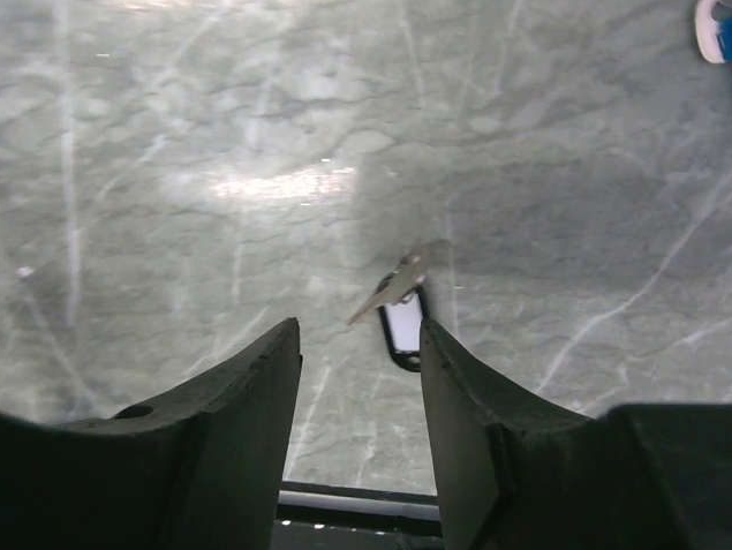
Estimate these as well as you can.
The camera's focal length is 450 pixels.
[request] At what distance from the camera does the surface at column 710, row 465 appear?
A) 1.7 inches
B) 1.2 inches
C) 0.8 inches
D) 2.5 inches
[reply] B) 1.2 inches
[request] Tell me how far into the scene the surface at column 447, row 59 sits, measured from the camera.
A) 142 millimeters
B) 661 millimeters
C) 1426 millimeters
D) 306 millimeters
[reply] A) 142 millimeters
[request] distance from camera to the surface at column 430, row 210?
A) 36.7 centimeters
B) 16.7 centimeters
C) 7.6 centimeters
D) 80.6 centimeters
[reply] B) 16.7 centimeters
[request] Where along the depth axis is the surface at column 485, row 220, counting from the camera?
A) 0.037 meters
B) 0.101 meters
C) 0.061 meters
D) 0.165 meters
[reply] D) 0.165 meters
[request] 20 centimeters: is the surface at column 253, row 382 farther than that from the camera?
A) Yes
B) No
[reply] B) No
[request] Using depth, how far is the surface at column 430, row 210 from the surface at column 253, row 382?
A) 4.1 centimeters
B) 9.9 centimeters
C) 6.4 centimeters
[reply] B) 9.9 centimeters
